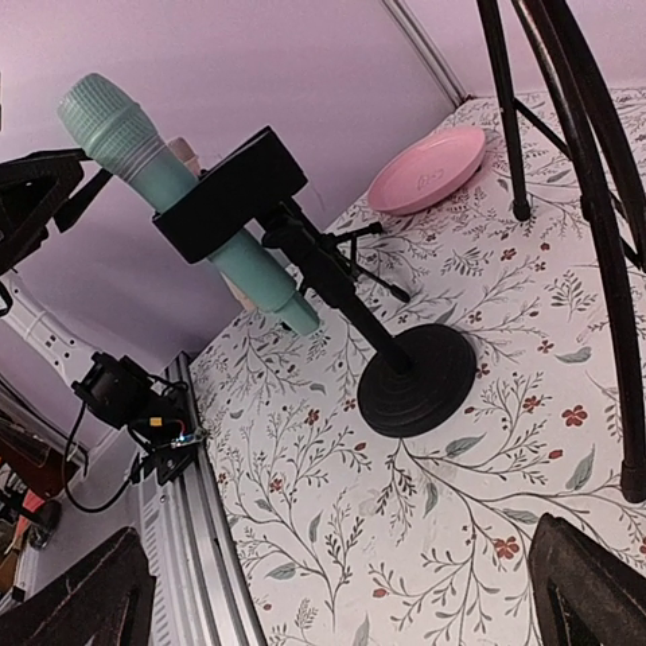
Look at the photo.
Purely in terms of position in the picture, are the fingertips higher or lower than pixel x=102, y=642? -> higher
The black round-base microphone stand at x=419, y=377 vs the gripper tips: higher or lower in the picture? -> higher
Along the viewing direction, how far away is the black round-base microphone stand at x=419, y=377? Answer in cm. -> 36.6
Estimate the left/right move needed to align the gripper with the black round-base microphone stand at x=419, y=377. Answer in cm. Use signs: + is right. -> +6.7
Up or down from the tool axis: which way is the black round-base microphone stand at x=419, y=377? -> down
